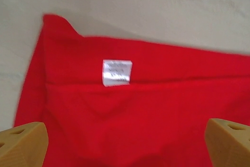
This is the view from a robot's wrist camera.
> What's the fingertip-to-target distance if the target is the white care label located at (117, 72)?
123mm
